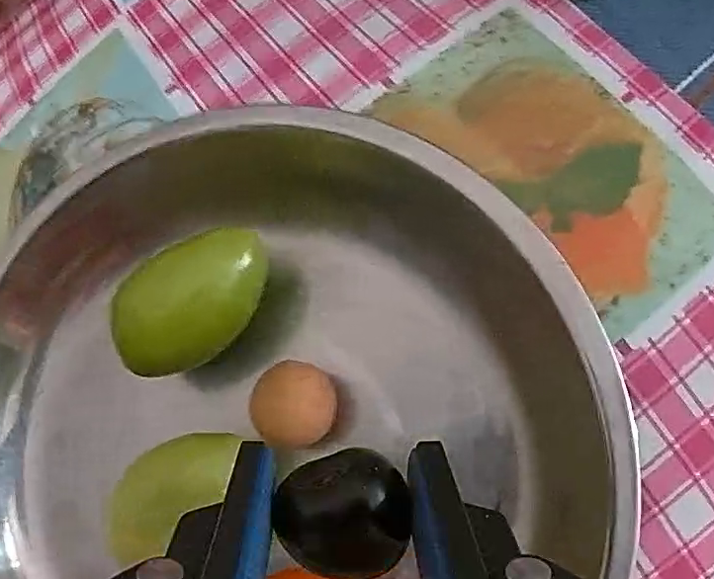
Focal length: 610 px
As the crow flies, the surface at (563,221) to the surface at (180,180) is 12 centimetres.
Depth-wise, of the surface at (667,17) and the surface at (584,309), the nearer is the surface at (584,309).
The nearer to the camera, of the surface at (180,180) and the surface at (96,146), is the surface at (180,180).
